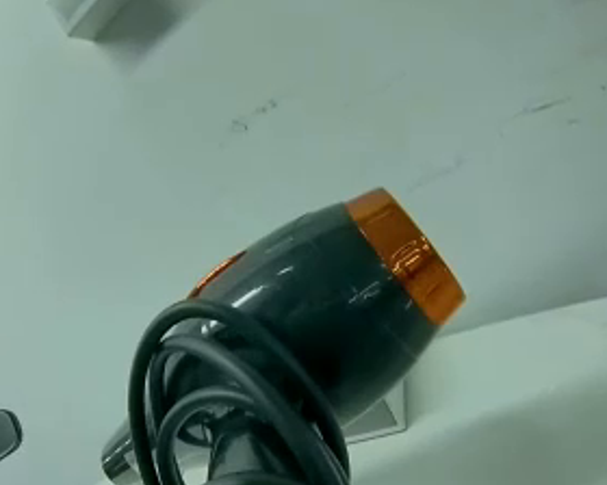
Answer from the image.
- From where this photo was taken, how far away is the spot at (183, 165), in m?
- About 0.388 m from the camera.
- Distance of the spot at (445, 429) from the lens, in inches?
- About 8.8 in from the camera.
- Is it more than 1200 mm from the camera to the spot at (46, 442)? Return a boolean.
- False
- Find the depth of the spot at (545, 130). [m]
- The camera is 0.301 m from the spot at (545, 130).
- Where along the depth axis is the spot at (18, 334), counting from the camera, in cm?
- It's 54.7 cm away.
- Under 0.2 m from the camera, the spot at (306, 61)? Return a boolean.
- False
